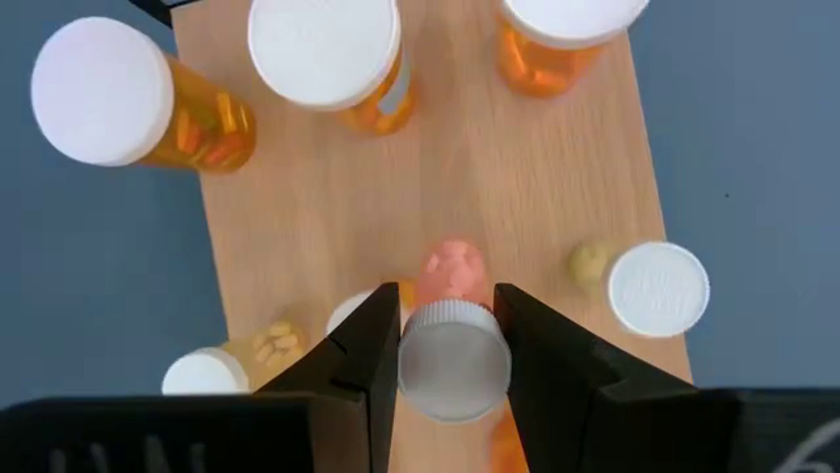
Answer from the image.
* **the bottle at column 126, row 107 - width (centimeters):** 4
* **the small white cap at column 100, row 91 depth estimate (centimeters):** 14
